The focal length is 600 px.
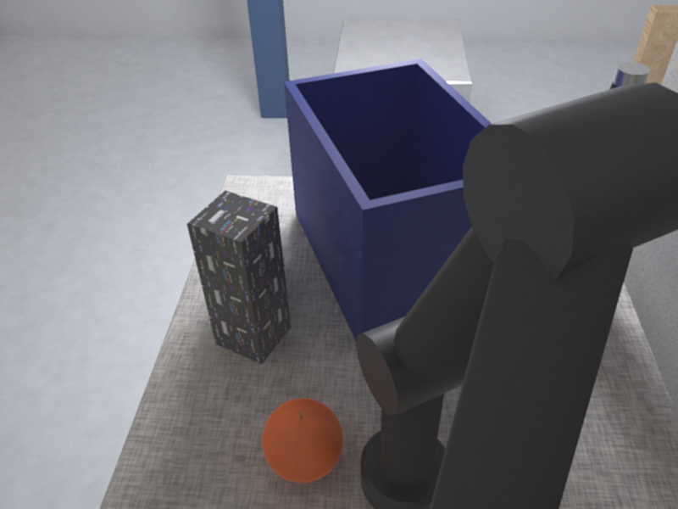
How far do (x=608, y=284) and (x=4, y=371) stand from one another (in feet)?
6.466

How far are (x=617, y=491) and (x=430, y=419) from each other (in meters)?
0.242

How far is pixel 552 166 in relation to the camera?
0.695ft

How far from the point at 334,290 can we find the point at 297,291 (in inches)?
2.06

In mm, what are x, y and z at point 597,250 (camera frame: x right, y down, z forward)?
(97, -1, 225)

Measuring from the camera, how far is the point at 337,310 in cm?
78.3

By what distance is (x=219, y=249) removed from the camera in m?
0.616

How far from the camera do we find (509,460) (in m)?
0.238

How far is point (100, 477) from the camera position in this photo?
155.3 centimetres

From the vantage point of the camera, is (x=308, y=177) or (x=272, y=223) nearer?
(x=272, y=223)

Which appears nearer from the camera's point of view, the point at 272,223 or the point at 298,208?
the point at 272,223

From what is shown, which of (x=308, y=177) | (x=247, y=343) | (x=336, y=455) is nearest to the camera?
(x=336, y=455)

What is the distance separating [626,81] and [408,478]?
0.439 m

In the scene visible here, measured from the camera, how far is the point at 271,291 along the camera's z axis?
2.238 feet

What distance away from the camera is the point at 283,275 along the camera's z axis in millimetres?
697

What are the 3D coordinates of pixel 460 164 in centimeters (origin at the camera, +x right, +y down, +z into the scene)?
(15.8, -11.7, 77.4)

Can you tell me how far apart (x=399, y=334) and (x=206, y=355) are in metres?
0.370

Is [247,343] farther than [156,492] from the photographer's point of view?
Yes

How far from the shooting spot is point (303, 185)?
82.7 cm

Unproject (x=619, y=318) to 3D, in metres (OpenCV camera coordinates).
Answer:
(0.356, 0.081, 0.761)

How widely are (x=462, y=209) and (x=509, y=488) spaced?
16.35 inches

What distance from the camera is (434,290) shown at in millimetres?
357

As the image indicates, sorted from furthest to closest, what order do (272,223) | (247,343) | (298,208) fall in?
(298,208), (247,343), (272,223)
